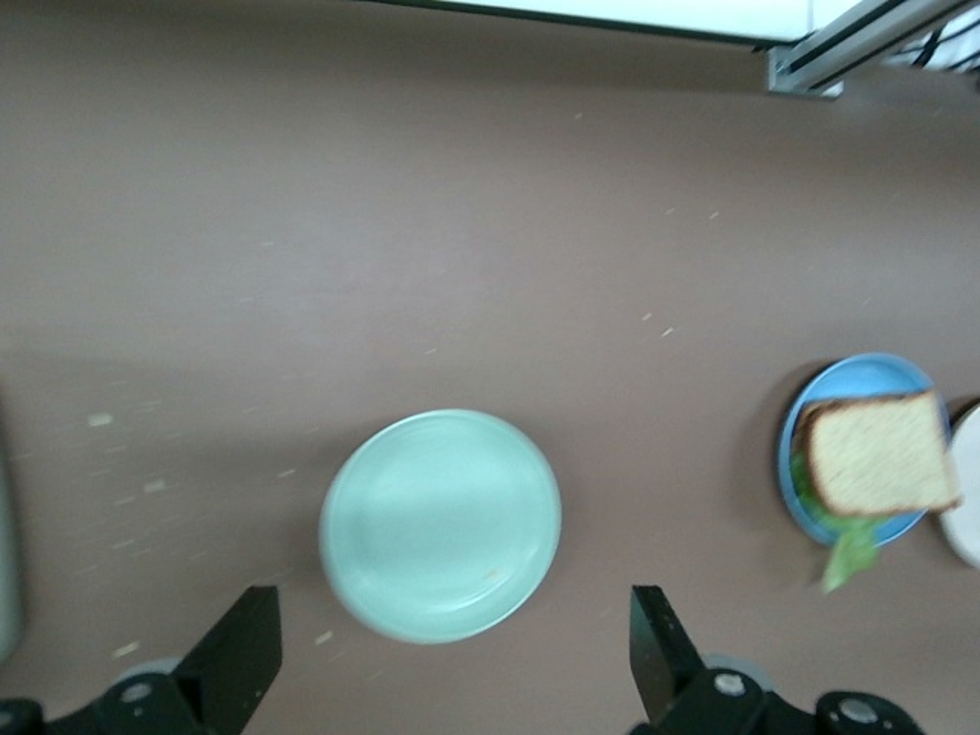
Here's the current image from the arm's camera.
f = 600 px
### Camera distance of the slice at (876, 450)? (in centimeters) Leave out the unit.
58.2

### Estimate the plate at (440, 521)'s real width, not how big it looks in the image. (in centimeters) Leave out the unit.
20.6

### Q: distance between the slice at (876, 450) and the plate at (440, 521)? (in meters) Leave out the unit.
0.433

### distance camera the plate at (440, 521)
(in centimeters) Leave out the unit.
51.5

